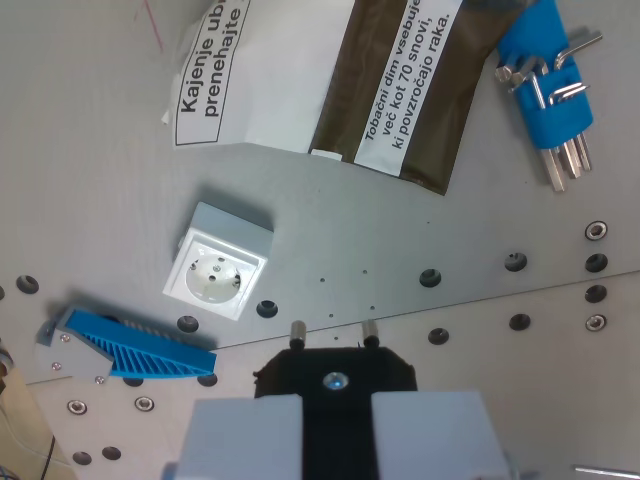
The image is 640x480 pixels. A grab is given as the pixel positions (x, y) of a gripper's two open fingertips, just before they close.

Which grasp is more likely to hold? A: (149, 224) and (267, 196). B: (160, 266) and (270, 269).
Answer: B

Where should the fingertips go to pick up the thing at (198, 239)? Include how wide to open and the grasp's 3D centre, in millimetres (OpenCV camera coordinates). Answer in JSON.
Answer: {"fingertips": [[167, 237], [268, 279]], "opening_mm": 81, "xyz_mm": [-76, 11, 470]}

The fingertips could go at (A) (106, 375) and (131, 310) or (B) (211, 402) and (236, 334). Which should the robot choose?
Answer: A

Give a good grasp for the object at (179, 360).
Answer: [[123, 380], [143, 309]]

